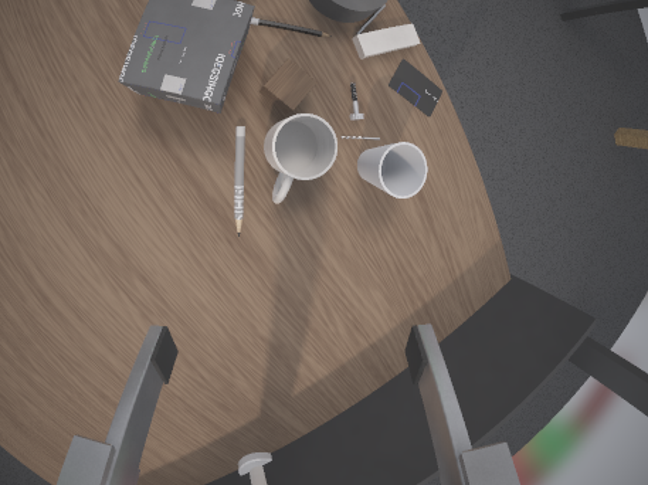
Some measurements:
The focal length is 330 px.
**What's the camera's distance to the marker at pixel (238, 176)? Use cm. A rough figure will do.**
Roughly 40 centimetres from the viewpoint.

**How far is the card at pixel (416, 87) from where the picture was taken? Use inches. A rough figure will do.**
Depth: 18 inches.

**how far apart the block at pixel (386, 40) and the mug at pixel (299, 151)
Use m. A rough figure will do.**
I get 0.20 metres.

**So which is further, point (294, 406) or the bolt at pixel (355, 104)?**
Point (294, 406) is more distant.

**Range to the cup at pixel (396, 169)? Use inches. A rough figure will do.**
17 inches or so.

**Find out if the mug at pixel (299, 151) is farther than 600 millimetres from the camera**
no

